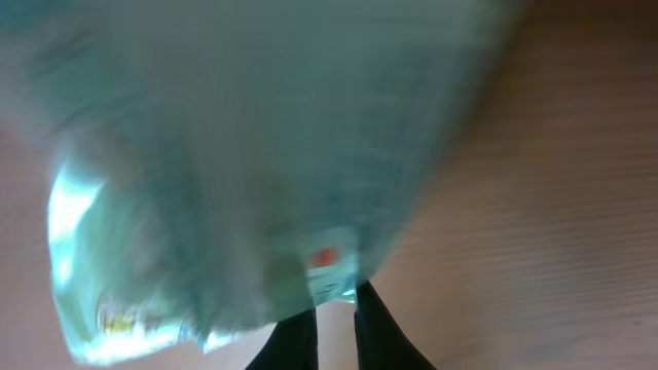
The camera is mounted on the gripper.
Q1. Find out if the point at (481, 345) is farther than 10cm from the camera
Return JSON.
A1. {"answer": true}

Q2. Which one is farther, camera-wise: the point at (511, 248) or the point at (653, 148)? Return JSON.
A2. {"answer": "point at (511, 248)"}

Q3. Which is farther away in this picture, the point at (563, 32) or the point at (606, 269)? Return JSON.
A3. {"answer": "point at (606, 269)"}

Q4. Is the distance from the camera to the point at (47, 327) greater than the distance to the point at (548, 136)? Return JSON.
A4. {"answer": true}

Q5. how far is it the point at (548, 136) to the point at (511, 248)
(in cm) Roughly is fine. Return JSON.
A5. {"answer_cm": 5}

